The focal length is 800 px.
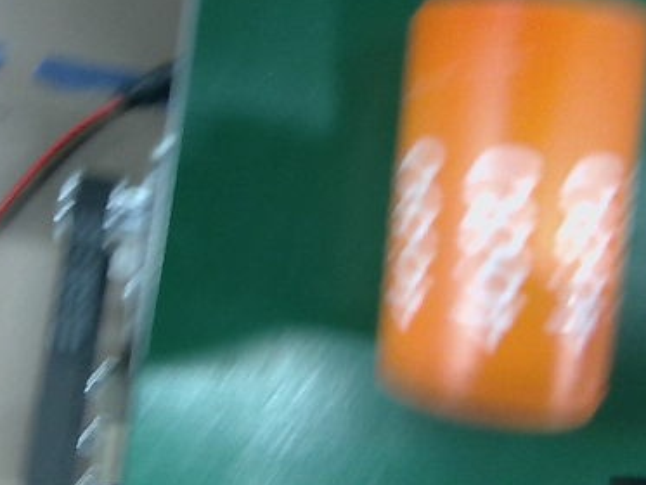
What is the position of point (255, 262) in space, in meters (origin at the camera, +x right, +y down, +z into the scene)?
(-0.016, 0.005, 0.189)

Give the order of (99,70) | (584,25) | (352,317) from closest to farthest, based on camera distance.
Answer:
(584,25) < (352,317) < (99,70)

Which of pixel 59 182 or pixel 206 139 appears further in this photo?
pixel 59 182

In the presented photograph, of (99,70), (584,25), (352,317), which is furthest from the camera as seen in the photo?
(99,70)

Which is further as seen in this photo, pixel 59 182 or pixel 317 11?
pixel 59 182

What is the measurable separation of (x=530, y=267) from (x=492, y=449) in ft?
0.188

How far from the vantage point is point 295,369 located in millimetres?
194

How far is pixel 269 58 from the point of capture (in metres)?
0.182

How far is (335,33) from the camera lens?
182 mm

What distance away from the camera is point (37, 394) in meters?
0.266

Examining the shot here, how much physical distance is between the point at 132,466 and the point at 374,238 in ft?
0.264

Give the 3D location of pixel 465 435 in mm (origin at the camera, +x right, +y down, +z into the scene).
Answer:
(35, 48, 202)

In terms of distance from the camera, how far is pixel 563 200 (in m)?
0.168

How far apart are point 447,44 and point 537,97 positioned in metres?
0.023

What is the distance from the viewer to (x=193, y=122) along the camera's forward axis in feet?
0.599

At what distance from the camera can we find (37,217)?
258 mm

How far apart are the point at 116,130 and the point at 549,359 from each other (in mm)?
152

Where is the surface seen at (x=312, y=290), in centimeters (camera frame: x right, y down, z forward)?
(-0.3, 1.1, 19.1)

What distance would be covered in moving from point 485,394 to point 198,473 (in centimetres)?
7.3

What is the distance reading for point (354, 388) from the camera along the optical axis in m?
0.196

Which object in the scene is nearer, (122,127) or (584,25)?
(584,25)

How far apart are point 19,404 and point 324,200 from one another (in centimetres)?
14.6

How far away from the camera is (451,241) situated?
6.85 inches
